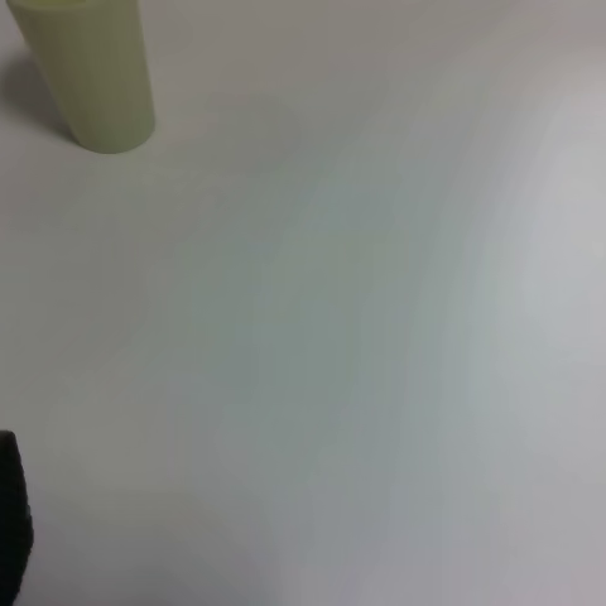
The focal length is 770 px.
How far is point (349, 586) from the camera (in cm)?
33.7
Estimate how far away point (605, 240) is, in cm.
47.3
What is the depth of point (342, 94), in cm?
54.3
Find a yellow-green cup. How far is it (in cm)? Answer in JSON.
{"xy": [90, 70], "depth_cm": 42.2}
